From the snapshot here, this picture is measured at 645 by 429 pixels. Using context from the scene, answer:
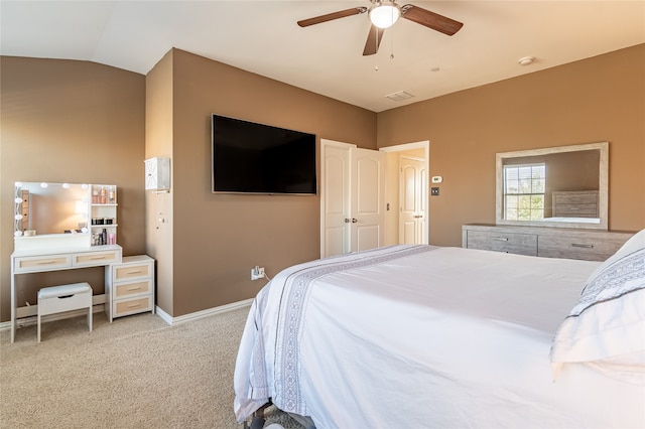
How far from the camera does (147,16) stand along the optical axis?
2570 millimetres

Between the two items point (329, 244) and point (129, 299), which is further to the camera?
point (329, 244)

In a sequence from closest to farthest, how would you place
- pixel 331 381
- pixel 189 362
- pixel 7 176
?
pixel 331 381 → pixel 189 362 → pixel 7 176

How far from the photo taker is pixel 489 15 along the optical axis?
8.43 feet

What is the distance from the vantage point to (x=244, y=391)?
1.60 meters

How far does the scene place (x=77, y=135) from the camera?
3.31m

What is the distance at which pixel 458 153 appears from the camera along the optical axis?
4340 millimetres

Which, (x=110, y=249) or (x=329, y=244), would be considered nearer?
(x=110, y=249)

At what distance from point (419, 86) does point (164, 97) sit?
306cm

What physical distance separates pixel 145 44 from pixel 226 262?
230cm

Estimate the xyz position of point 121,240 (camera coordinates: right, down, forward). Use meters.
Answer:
(-2.33, 0.30, 3.63)

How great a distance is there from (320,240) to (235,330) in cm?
185

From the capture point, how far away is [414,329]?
3.79 feet

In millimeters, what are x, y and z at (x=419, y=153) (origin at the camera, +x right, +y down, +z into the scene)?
(1970, -1235, 6344)

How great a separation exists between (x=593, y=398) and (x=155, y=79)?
4.16 metres

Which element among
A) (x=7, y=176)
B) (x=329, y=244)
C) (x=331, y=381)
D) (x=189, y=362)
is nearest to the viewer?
(x=331, y=381)

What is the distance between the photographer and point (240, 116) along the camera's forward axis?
140 inches

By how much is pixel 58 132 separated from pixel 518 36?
181 inches

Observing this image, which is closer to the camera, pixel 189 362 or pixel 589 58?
pixel 189 362

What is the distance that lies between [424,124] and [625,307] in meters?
4.29

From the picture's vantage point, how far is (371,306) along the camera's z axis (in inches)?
51.4

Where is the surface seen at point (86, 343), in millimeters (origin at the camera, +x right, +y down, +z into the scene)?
(-1997, 1094, 2646)

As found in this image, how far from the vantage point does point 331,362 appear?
1388 mm
